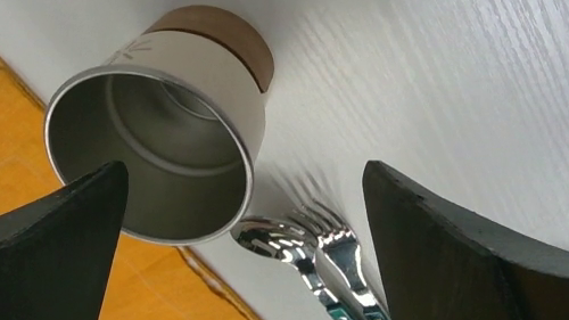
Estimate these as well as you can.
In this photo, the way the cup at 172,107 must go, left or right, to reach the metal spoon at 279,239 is right.
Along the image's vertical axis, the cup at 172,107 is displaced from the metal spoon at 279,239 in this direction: up.
